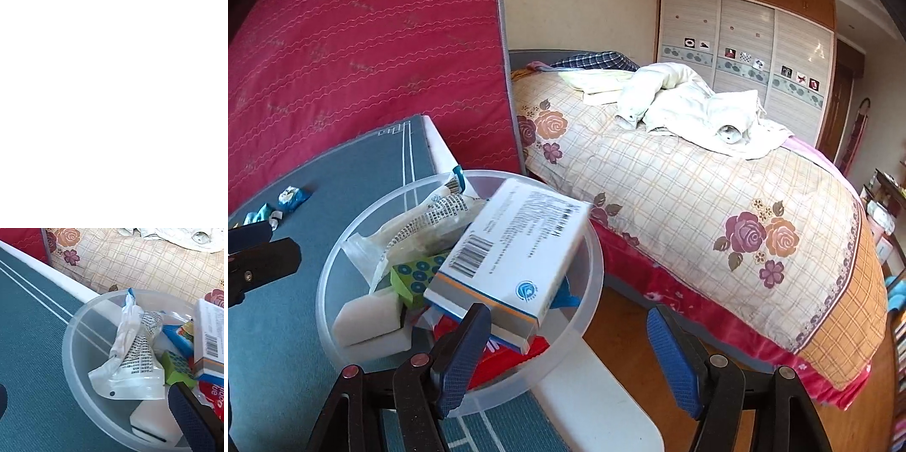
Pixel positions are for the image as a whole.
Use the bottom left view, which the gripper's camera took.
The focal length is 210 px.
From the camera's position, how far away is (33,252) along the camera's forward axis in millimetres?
715

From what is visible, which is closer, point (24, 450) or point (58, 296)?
point (24, 450)

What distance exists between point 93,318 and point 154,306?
100 millimetres

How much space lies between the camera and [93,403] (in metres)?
0.161

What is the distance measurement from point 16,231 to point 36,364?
2.098 feet

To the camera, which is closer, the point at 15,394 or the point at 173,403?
the point at 173,403

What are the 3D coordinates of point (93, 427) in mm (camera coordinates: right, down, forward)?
(-16, 83, 182)

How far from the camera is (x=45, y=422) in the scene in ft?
0.582

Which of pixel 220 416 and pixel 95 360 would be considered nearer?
pixel 220 416

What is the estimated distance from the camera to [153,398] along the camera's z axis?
0.587 ft

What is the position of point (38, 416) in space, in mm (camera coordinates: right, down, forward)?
(-69, 75, 180)

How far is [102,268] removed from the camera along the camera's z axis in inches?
35.70

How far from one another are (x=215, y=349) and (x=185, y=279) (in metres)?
0.745

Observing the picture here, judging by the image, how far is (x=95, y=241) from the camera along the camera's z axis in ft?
2.915

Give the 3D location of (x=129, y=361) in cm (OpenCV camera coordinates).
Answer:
(1.7, 2.0, 19.7)

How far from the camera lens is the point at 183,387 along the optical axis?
0.349 feet

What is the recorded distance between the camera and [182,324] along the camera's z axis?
0.975 feet

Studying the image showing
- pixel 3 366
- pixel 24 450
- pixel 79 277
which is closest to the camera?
pixel 24 450

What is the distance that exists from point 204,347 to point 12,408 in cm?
20.2

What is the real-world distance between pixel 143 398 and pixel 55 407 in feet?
0.277

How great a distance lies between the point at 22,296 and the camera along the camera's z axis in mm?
287

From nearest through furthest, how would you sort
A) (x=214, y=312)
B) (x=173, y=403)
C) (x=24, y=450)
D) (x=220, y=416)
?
(x=173, y=403) → (x=24, y=450) → (x=220, y=416) → (x=214, y=312)
